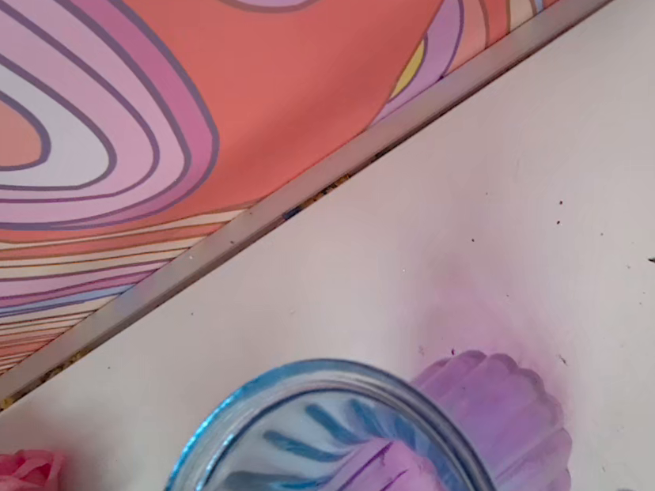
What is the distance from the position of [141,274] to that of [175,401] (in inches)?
4.36

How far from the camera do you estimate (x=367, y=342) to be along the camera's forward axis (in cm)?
37.8

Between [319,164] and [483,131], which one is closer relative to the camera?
[483,131]

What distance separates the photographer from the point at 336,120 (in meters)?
0.41

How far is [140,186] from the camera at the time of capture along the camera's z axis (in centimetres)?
40.4

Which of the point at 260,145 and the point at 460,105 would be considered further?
the point at 260,145

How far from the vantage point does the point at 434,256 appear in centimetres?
36.5

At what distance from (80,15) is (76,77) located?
38mm

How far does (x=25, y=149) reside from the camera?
0.34m

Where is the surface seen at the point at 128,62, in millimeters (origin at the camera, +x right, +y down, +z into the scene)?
(-101, -93, 313)

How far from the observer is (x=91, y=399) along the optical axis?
48.2 centimetres

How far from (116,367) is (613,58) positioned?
43.8 centimetres

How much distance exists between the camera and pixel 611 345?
0.30 metres

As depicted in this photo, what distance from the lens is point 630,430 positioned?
28.8cm

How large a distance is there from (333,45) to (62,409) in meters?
0.35

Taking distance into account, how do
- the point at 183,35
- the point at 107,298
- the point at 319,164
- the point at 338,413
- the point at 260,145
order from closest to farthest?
1. the point at 338,413
2. the point at 183,35
3. the point at 260,145
4. the point at 319,164
5. the point at 107,298

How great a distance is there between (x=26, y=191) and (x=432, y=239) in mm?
253

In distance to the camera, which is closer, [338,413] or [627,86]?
[338,413]

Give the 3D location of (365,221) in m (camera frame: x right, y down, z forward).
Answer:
(0.030, -0.017, 0.396)

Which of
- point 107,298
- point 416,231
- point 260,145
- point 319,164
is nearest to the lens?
point 416,231

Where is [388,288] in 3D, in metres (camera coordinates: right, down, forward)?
(0.045, 0.028, 0.378)

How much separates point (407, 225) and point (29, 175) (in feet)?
0.76

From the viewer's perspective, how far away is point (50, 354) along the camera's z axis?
20.80 inches
